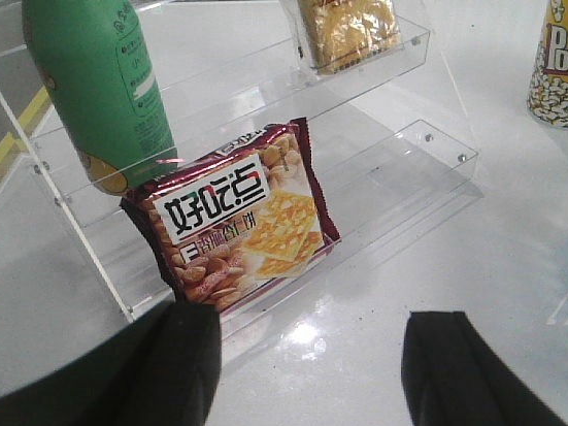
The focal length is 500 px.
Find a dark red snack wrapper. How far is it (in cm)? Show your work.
Location: (236, 222)
Endpoints: (157, 261), (317, 183)
Span in pixels = √((317 − 157)² + (261 − 183)²) = 178 px
True span ≈ 13.4 cm
Depth = focal length × true span / span in pixels = 500 × 13.4 / 178 = 37.6 cm
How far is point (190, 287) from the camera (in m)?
0.353
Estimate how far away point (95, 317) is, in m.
0.412
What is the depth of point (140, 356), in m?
0.091
